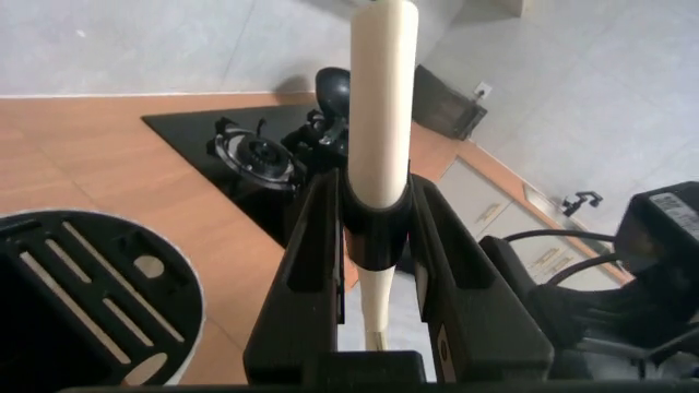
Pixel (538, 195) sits 2.08 metres from the camera.
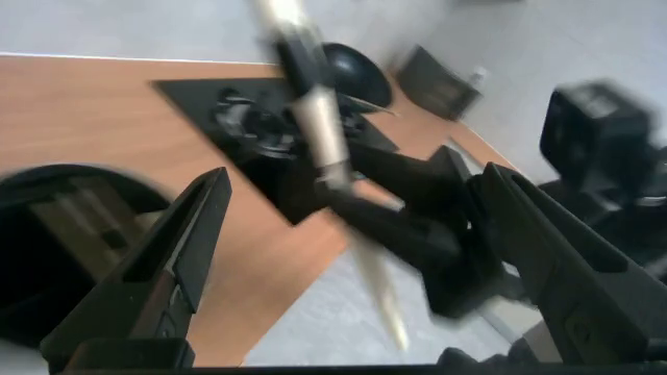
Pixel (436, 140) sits 1.66 metres from the camera.
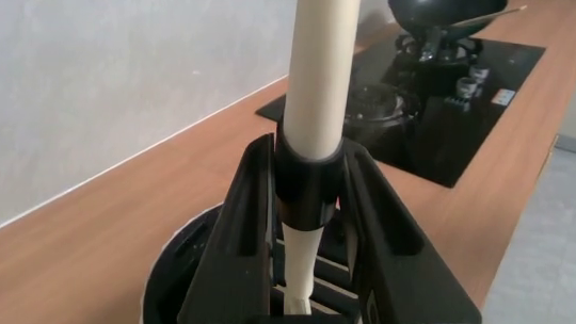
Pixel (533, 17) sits 1.25 metres from the camera.
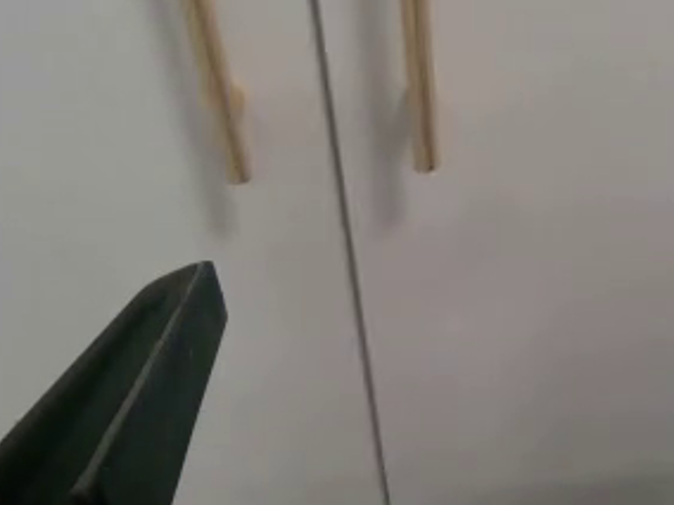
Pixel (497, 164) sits 0.33 metres from the camera.
